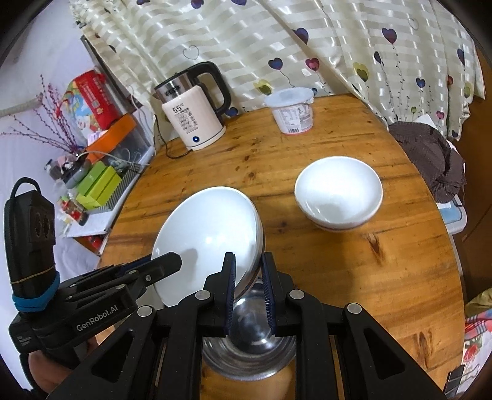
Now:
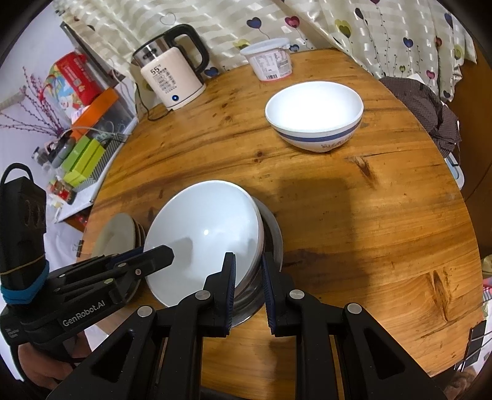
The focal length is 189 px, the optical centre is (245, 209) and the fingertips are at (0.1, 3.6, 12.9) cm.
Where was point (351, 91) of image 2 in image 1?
[372, 172]
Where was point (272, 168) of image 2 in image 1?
[295, 240]
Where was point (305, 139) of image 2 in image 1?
[329, 222]
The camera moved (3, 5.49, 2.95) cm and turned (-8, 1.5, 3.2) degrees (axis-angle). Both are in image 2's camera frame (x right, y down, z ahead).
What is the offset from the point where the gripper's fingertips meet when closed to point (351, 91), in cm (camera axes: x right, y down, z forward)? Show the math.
In image 1: (372, 172)
Lens distortion: too large to triangulate
Depth ≈ 16.2 cm
Right of the camera ≈ 12.2 cm
Down from the camera ≈ -13.5 cm
From the fingertips = (right, down, depth) - fingertips = (12.2, -13.5, 16.2) - (0.1, 3.6, 12.9) = (12.1, -17.1, 3.3) cm
Between the fingers? no
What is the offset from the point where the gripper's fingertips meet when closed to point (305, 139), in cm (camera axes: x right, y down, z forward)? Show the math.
In image 1: (329, 222)
Lens distortion: too large to triangulate
Depth ≈ 16.5 cm
Right of the camera ≈ 5.7 cm
Down from the camera ≈ -6.6 cm
From the fingertips = (right, down, depth) - fingertips = (5.7, -6.6, 16.5) - (0.1, 3.6, 12.9) = (5.6, -10.2, 3.6) cm
Between the fingers? no
